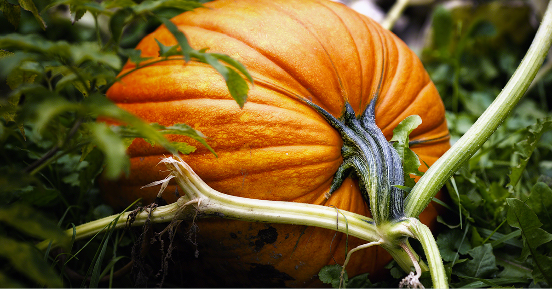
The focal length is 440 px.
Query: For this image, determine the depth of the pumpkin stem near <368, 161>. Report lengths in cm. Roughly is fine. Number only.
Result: 38
